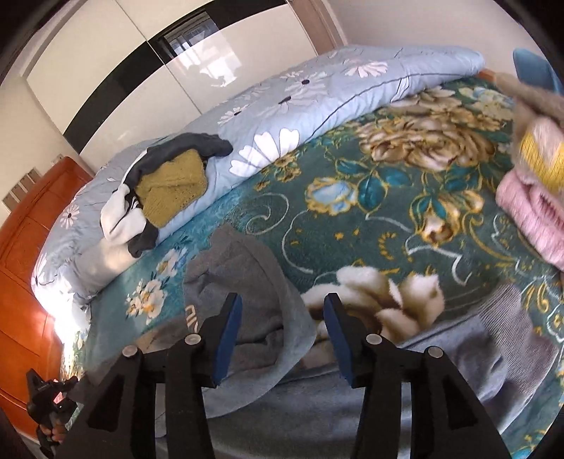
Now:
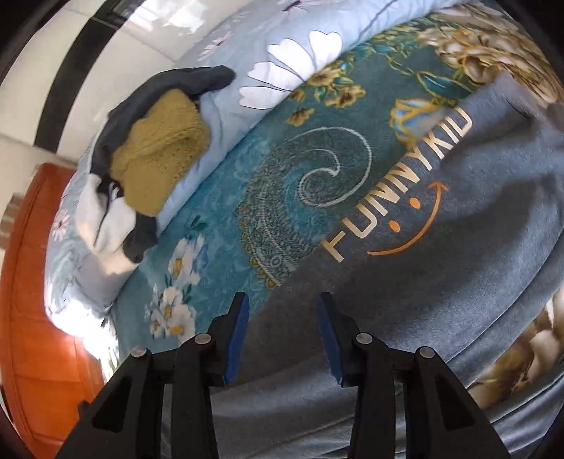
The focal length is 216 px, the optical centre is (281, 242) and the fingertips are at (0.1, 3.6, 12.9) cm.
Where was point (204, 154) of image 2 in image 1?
[201, 196]
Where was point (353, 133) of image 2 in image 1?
[283, 197]
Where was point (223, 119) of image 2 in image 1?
[217, 177]
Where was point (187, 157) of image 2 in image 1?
[190, 196]
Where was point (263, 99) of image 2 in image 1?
[243, 170]
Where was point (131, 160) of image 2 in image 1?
[154, 186]
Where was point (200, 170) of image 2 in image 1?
[196, 206]
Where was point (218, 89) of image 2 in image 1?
[220, 156]
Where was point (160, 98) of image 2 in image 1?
[184, 152]
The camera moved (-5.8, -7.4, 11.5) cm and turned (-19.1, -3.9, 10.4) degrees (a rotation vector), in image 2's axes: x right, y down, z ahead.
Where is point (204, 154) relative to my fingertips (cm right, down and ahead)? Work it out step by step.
Same point in image 1: (201, 196)
Lens distortion: too large to triangulate
Depth ≈ 23.7 cm
Right of the camera ≈ -9.4 cm
Down from the camera ≈ -10.8 cm
Offset = (right, down, depth) - fingertips = (-9.4, -10.8, 23.7) - (0.1, 3.6, 12.9) = (-9.5, -14.4, 10.8) cm
Would closing now pinch that exact spot? no
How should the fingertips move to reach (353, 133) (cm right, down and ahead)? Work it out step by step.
Same point in image 1: (283, 197)
Lens distortion: too large to triangulate
Depth ≈ 15.8 cm
Right of the camera ≈ 6.1 cm
Down from the camera ≈ -9.1 cm
Offset = (right, down, depth) - fingertips = (6.1, -9.1, 15.8) - (0.1, 3.6, 12.9) = (6.0, -12.7, 2.9) cm
Would closing now pinch that exact spot? no
